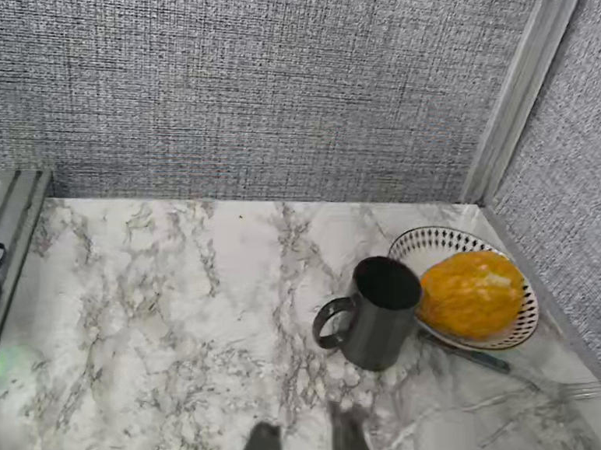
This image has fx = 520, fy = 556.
If a hand at the photo's centre reaches for the fork at <574, 389>, does it go right or left?
Right
Cropping slivers off the image's lower edge, which object is lost sooner, the black mug at <377, 313> or the fork at <574, 389>?
The fork
Drawing a vertical line through the black mug at <377, 313>, how many of the fork at <574, 389> and the black mug at <377, 313> lie strictly to its right in the picture: none or one?
One
